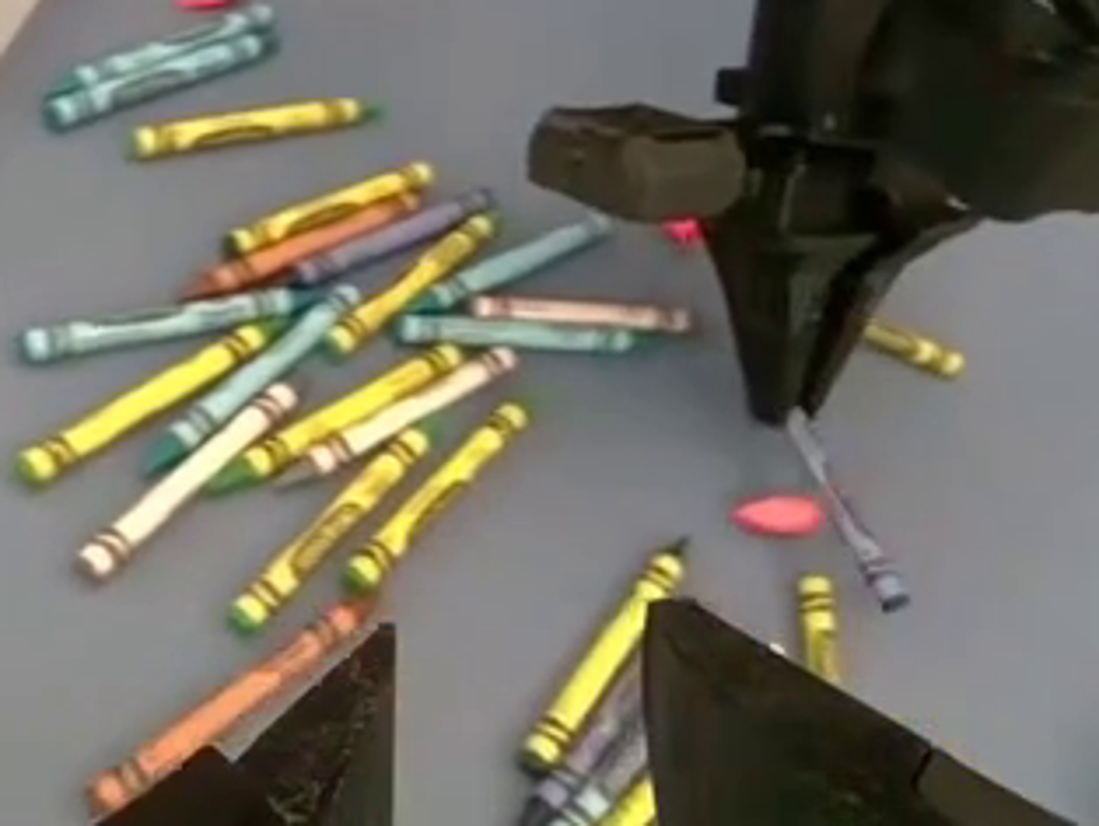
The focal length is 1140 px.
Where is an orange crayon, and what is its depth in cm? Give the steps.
Location: (257, 687)
Edge pixels: (93, 807), (375, 600)
Span in the image = √((375 − 93)² + (807 − 600)²) = 350 px
Physical span ≈ 8.8 cm
Distance = focal length × physical span / span in the image = 1140 × 8.8 / 350 = 28.7 cm
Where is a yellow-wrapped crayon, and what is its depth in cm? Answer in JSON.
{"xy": [383, 477], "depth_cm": 32.0}
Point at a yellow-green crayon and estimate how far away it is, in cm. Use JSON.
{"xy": [484, 446], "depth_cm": 33.5}
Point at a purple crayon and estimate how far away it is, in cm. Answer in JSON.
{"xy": [428, 222], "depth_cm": 37.1}
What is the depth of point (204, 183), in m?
0.361
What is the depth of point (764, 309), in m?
0.344
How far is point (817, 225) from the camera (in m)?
0.320
